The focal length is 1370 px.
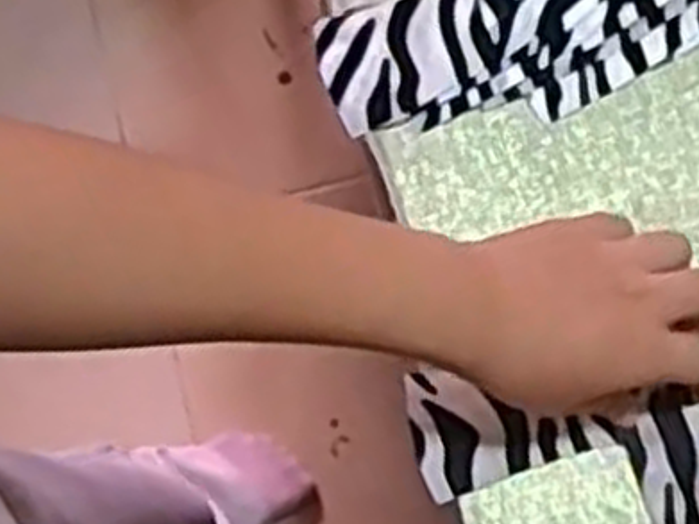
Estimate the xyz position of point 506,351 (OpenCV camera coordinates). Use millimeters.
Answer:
(55, 31, 477)

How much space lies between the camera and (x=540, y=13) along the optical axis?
580 mm

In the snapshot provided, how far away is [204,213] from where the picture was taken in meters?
0.416

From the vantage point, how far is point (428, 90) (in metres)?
0.588

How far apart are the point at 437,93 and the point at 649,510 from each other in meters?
0.196

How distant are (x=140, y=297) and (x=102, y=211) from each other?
0.029m

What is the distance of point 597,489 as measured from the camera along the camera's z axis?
21.83 inches

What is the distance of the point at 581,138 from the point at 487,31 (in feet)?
0.201

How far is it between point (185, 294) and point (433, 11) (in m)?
0.225

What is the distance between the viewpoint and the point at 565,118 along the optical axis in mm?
591

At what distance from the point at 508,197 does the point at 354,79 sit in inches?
3.23

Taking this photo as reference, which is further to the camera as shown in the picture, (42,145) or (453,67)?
(453,67)

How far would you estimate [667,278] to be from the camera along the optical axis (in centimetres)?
52.1

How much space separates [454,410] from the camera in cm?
55.7

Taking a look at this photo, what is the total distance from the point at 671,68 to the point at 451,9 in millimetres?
98

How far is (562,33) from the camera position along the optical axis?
1.919ft

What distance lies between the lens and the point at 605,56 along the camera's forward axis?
0.589 meters

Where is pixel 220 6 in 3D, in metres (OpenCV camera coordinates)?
(-0.129, -0.257, 1.418)

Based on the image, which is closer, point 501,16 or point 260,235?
point 260,235

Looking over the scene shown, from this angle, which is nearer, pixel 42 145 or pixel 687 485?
pixel 42 145

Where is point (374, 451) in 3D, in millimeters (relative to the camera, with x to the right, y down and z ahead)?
(24, 181, 1306)
